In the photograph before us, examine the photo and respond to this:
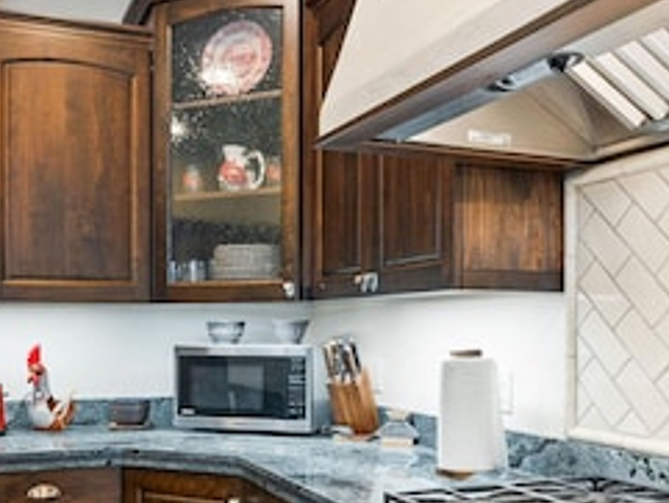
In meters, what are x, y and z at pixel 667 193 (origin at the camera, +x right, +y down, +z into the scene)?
(0.69, -0.12, 1.90)

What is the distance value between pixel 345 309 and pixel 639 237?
4.72 feet

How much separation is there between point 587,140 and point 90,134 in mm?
1679

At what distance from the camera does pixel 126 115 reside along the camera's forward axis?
3.00m

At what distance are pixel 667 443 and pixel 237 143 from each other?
65.5 inches

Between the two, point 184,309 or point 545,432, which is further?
point 184,309

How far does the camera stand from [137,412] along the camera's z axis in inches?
121

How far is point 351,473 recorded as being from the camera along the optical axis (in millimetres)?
2121

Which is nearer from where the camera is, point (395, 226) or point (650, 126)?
point (650, 126)

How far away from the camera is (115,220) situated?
296 centimetres

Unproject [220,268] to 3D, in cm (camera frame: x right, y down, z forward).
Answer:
(-39, 6, 293)

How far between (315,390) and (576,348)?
108 cm

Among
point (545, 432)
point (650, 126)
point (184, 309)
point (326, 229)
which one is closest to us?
point (650, 126)

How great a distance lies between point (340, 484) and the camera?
1.97 meters

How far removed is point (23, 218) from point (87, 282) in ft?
0.98

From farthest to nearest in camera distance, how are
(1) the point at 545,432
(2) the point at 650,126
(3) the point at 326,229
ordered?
(3) the point at 326,229
(1) the point at 545,432
(2) the point at 650,126

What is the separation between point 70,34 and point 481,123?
169 centimetres

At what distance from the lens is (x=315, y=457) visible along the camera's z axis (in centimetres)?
239

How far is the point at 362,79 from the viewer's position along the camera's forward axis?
5.34 ft

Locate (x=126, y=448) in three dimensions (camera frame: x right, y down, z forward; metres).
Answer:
(-0.64, 0.61, 2.56)

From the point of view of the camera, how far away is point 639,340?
6.39ft

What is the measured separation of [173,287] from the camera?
2.95m

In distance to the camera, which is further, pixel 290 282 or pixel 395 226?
pixel 290 282
